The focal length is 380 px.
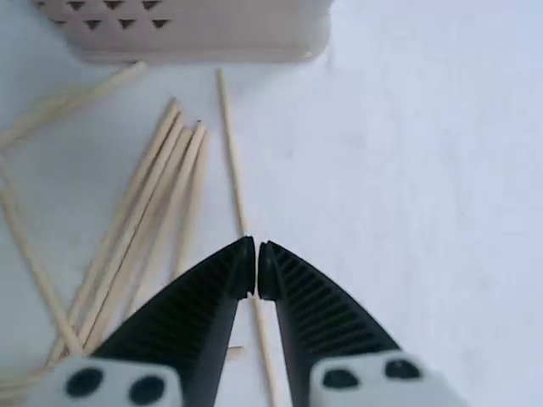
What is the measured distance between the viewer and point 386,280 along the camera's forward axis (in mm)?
201

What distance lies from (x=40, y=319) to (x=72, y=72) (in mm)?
131

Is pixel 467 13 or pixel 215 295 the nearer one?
pixel 215 295

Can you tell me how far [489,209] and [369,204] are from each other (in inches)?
2.55

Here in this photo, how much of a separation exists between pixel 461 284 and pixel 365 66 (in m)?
0.128

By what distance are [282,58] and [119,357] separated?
174 mm

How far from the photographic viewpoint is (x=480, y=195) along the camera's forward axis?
20.7 centimetres

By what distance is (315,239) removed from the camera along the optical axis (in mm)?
202

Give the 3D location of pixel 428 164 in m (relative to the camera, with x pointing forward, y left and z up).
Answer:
(0.208, -0.080, 0.022)

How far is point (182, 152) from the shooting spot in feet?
0.671

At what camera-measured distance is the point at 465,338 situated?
0.199 metres

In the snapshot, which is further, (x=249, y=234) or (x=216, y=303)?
(x=249, y=234)

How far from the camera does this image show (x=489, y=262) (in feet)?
0.667

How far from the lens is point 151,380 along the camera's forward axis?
7.3 cm

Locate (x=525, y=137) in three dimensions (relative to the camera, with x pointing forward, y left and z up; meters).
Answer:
(0.211, -0.135, 0.036)

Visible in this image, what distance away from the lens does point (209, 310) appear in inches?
3.84

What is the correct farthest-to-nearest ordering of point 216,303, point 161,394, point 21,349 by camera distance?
point 21,349 → point 216,303 → point 161,394

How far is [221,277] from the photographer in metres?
0.112

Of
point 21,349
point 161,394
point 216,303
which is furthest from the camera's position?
point 21,349

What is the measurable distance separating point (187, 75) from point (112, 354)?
164mm

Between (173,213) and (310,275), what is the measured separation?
4.31 inches

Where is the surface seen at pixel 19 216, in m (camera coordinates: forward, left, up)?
(0.199, 0.136, -0.007)
